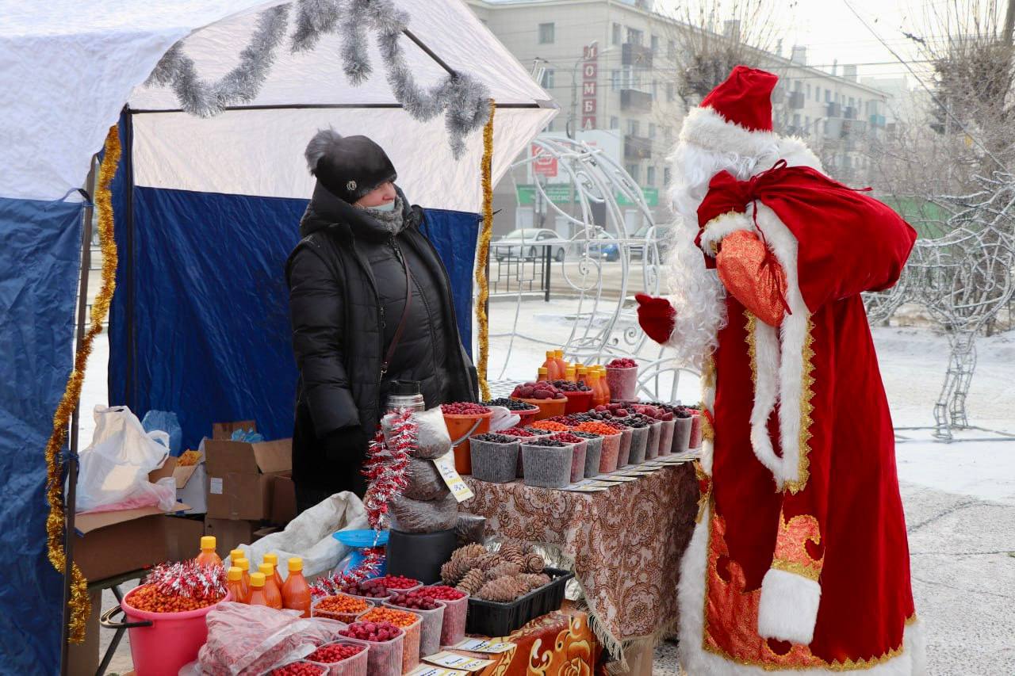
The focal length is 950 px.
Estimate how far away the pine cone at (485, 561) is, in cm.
249.6
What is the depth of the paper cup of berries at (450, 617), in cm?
228.5
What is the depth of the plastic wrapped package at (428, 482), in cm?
247.9
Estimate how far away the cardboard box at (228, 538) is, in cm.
406.2
